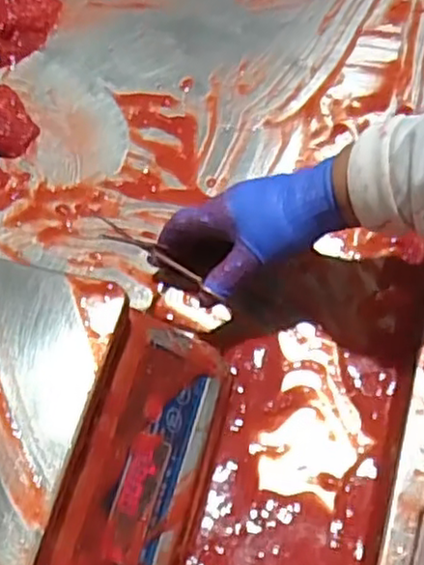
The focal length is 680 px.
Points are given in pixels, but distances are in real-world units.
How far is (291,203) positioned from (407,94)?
272 millimetres

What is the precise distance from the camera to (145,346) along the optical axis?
50.8cm

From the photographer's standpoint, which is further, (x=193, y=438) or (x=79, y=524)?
(x=193, y=438)

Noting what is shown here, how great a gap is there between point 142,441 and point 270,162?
13.28 inches

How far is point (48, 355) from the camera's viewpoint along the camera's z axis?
46.6 cm

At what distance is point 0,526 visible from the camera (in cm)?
41.5

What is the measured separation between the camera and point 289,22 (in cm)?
78.4

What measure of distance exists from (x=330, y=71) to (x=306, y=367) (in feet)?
1.123

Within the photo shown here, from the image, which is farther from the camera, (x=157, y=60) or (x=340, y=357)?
(x=157, y=60)

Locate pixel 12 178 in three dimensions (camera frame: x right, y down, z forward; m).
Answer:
(-0.210, -0.109, 0.704)

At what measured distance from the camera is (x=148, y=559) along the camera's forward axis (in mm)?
466

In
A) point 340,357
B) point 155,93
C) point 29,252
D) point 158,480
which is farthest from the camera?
point 155,93

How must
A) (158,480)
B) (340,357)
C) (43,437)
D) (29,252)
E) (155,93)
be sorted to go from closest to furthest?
(43,437)
(158,480)
(340,357)
(29,252)
(155,93)

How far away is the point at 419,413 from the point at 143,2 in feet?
1.899

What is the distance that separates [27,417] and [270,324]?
0.246 meters

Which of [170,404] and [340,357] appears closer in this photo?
[170,404]

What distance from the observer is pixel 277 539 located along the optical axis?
0.514 meters

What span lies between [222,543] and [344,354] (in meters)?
0.188

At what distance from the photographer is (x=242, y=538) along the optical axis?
0.514 meters

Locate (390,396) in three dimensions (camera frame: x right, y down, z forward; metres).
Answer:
(0.148, 0.094, 0.565)

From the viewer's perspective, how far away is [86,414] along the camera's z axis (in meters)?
0.455

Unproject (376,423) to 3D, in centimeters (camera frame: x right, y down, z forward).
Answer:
(13.3, 11.5, 55.4)

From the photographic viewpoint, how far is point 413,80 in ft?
2.390
